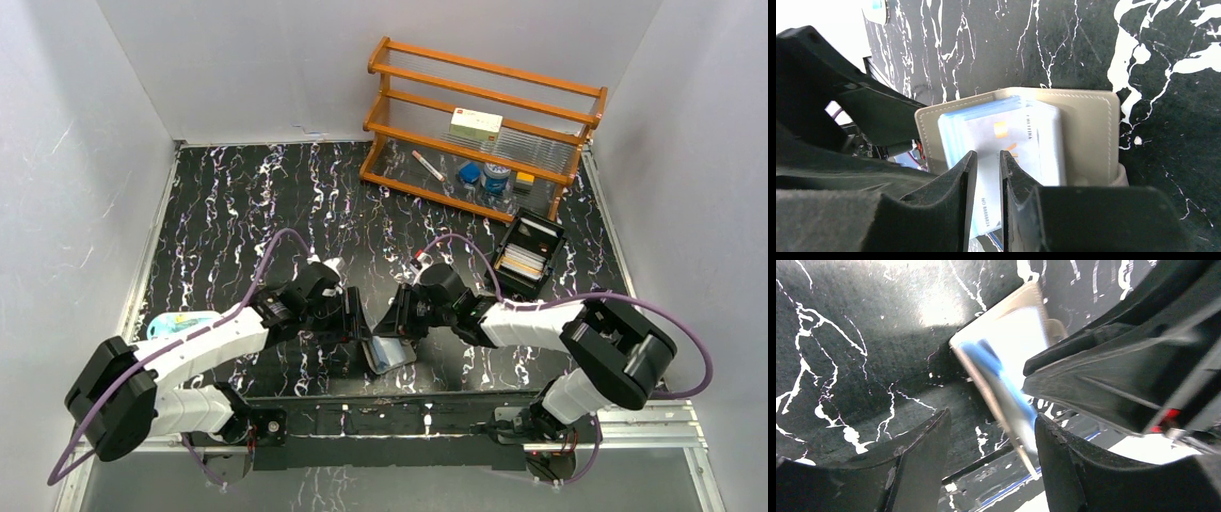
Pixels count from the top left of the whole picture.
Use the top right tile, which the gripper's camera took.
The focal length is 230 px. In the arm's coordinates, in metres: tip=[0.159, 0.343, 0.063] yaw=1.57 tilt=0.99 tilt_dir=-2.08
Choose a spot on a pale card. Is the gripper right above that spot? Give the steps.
Pale card: pixel (987, 210)
Where the gripper would land: (1009, 145)
Error right in the picture ≈ -0.003 m
Error up in the picture ≈ -0.052 m
Picture right, in the arm's axes = (cos(yaw), sin(yaw)) = (cos(1.57), sin(1.57)) = (0.001, 1.000)
Picture up, in the arm's axes = (-sin(yaw), cos(yaw)) = (-1.000, 0.001)
Move = error right * picture right + error up * picture up = -0.003 * (0.001, 1.000) + (-0.052) * (-1.000, 0.001) = (0.052, -0.003) m
Goal = tip + move = (0.159, 0.343) + (0.052, -0.003) = (0.211, 0.340) m
Distance to move = sqrt(0.052^2 + (-0.003)^2) = 0.052 m
Lined up (within 0.02 m)? 0.052 >= 0.02, so no
